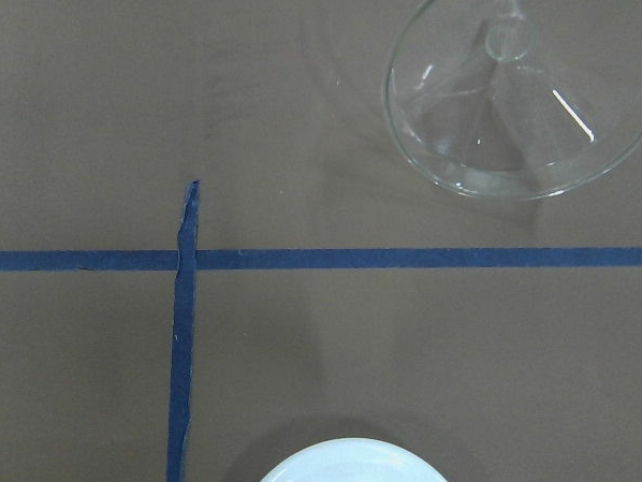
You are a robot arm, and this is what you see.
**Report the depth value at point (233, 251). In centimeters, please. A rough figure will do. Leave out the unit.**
24

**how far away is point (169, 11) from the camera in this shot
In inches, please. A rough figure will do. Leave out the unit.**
11

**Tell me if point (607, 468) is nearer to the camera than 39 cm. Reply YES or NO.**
YES

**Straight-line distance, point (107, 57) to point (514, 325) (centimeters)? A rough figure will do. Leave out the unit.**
25

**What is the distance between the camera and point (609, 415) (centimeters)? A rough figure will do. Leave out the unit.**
24

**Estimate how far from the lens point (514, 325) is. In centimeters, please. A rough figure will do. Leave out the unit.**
24

